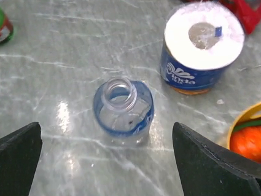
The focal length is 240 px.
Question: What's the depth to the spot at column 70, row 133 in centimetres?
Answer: 40.7

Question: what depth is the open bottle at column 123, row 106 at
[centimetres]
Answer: 21.8

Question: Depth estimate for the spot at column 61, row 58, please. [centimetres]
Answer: 45.0

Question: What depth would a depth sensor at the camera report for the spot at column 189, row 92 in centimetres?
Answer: 40.0

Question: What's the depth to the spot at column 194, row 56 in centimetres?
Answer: 32.4

